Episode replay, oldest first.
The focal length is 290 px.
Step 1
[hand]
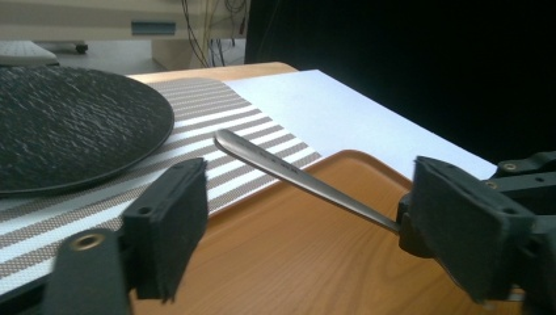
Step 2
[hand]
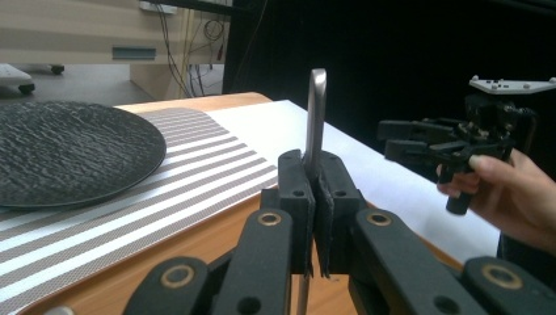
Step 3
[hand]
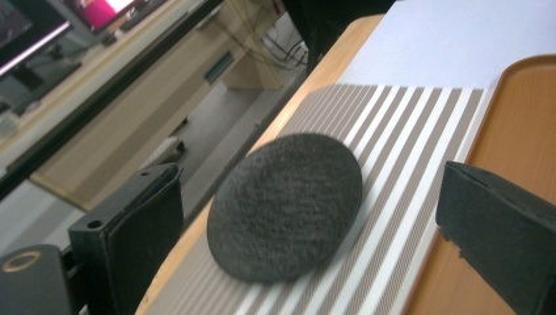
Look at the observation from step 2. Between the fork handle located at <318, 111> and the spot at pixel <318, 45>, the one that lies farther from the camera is the spot at pixel <318, 45>.
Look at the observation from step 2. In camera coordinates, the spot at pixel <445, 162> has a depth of 29.3 centimetres.
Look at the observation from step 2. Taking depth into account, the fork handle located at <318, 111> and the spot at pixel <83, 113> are 40.8 centimetres apart.
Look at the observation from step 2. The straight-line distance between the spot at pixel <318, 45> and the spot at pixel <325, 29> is 8.0 centimetres.
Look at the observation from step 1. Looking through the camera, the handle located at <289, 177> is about 13.5 centimetres away.
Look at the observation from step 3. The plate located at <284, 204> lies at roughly 35.4 centimetres from the camera.
